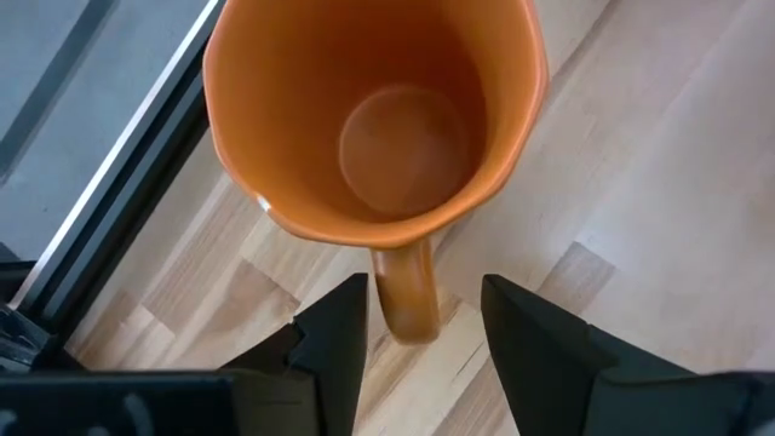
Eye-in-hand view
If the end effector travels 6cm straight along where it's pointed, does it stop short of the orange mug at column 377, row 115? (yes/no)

Yes

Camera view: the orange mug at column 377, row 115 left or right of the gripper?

My answer: left.

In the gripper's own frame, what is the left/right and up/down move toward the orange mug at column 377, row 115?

It's 1.7cm left and 3.8cm up.

